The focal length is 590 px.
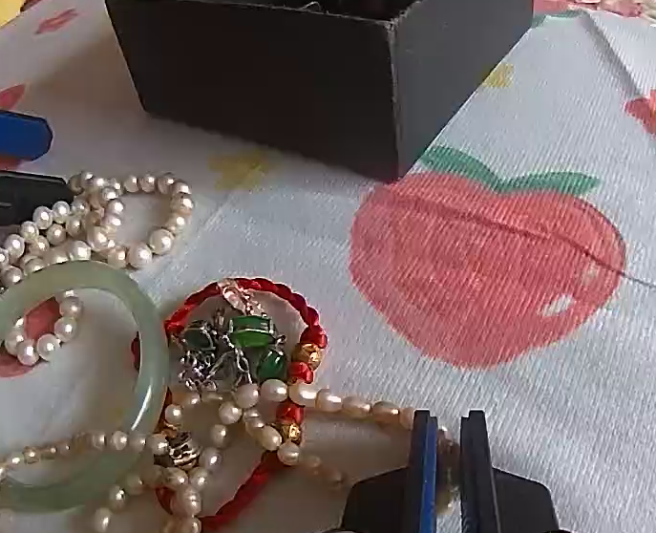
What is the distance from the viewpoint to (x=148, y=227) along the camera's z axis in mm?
190

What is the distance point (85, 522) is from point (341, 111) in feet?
0.439

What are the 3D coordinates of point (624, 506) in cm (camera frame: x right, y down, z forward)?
(6.2, 5.2, 10.7)

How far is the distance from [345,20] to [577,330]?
0.102 m

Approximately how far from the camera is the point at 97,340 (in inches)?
6.41

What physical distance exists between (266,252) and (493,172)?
7.6cm

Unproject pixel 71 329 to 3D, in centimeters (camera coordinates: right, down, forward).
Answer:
(-7.8, 1.8, 16.4)

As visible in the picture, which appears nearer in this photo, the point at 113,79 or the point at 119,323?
the point at 119,323

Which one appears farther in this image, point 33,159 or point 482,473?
point 33,159

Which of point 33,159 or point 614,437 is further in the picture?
point 33,159

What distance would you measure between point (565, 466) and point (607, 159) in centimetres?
11.1

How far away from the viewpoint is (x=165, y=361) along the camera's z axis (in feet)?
0.466

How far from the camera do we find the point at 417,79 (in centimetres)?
16.7

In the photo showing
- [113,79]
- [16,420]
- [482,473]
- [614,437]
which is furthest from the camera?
[113,79]

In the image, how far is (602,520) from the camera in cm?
10.6

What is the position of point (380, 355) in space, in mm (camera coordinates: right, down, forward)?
(13, 22, 144)

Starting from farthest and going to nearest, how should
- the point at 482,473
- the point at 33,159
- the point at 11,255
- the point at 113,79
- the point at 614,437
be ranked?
the point at 113,79 → the point at 33,159 → the point at 11,255 → the point at 614,437 → the point at 482,473

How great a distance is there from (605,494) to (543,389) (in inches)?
1.18

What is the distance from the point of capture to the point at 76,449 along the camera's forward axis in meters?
0.139

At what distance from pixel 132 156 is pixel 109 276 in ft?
0.256

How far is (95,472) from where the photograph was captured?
12.7cm

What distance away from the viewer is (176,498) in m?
0.119

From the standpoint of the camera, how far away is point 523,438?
0.403ft
